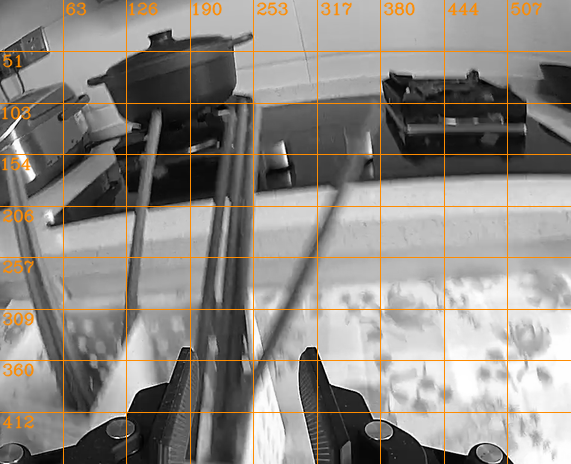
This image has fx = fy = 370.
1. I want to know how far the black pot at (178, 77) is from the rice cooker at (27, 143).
38.6cm.
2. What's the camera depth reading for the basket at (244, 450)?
15.1cm.
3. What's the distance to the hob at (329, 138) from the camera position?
53.7cm.
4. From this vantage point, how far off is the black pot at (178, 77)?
50.7cm.
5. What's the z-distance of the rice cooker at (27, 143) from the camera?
61.8cm.
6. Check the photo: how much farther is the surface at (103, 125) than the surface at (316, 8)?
18.9cm.
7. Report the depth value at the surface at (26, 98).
65.6cm.
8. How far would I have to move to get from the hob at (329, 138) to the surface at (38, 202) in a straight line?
55.3cm.
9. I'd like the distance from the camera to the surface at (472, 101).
48.4cm.
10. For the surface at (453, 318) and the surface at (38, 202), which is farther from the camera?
The surface at (38, 202).
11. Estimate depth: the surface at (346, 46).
78.4cm.
